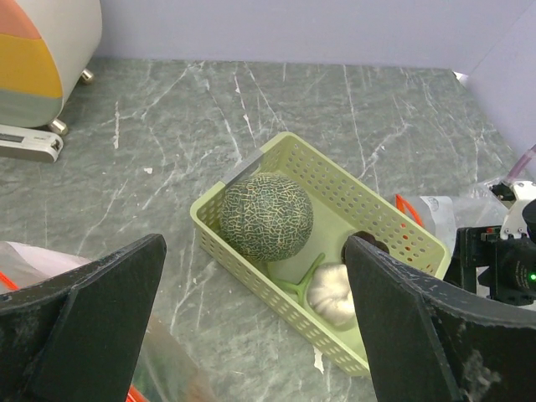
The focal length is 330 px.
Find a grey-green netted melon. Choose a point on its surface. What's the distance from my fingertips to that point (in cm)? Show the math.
Where the fingertips would meet: pixel (270, 244), depth ≈ 14.9 cm
Grey-green netted melon: pixel (266, 209), depth ≈ 37.2 cm
Forward = object depth − fingertip depth = 37.2 − 14.9 = 22.3 cm
Right of the fingertips ≈ -0.2 cm
Down from the fingertips ≈ -1.1 cm
Distance = √(forward² + right² + down²) = √(22.3² + (-0.2)² + (-1.1)²) = 22.3 cm
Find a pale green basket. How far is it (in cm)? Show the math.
Pixel: (347, 208)
Edge pixels: (269, 305), (361, 184)
Size in pixels = √((361 − 269)² + (305 − 184)²) = 152 px
Real size ≈ 21.2 cm
Depth = focal length × real size / size in pixels = 330 × 21.2 / 152 = 46.0 cm
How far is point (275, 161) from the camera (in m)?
0.526
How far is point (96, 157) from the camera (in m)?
0.495
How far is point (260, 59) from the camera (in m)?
0.704
